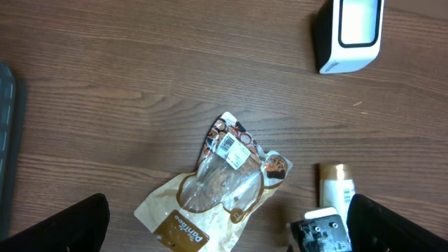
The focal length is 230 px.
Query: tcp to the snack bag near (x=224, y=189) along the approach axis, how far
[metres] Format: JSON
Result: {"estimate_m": 0.206}
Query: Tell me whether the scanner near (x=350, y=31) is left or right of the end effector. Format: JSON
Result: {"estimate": "right"}
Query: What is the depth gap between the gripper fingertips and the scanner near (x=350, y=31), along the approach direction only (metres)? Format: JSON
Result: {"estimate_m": 0.324}
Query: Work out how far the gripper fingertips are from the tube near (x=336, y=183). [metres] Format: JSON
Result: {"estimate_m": 0.336}
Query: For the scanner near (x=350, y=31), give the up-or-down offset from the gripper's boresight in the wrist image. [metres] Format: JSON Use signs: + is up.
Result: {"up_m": 0.050}
